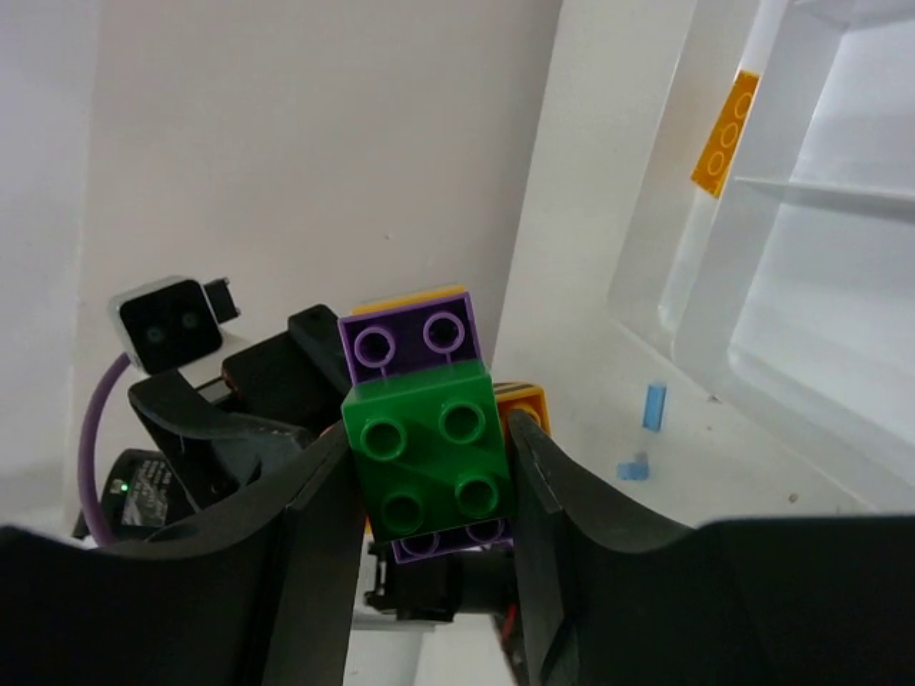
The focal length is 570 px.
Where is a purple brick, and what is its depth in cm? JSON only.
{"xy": [431, 335], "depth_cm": 13.3}
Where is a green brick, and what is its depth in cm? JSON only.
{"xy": [423, 429], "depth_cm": 11.9}
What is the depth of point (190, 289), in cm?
29.4
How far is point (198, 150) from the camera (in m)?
0.716
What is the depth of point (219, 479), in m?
0.240
